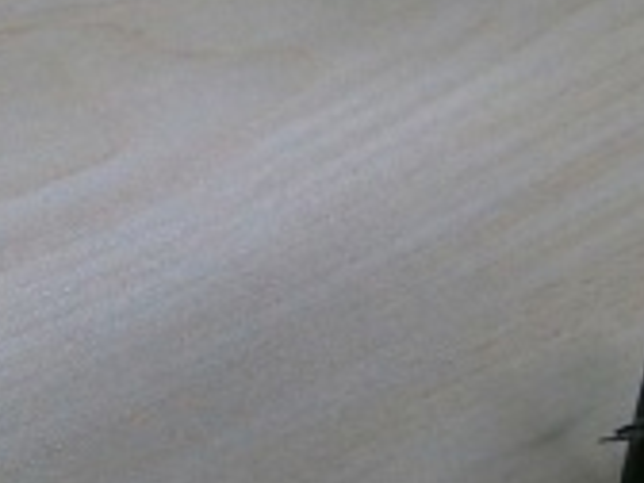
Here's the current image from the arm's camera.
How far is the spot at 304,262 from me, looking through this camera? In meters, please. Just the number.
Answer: 0.11
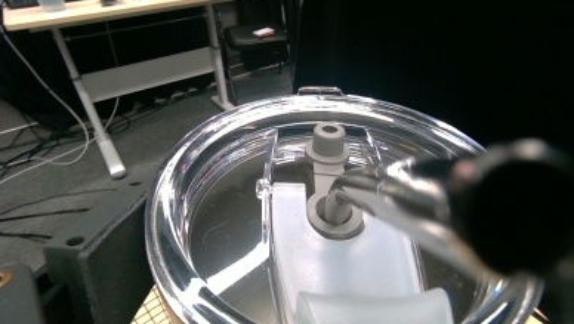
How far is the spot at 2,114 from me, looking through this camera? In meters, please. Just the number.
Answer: 1.75
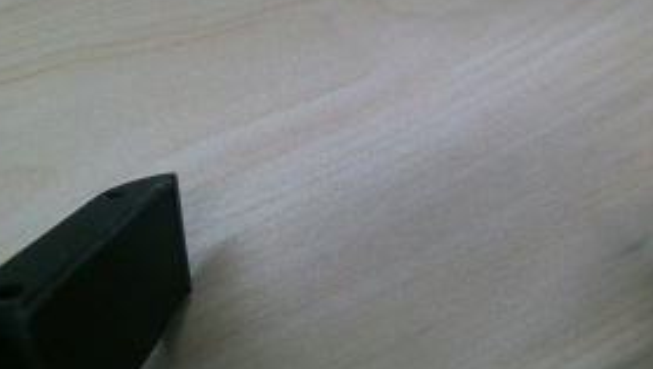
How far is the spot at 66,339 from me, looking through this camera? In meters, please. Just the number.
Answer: 0.06
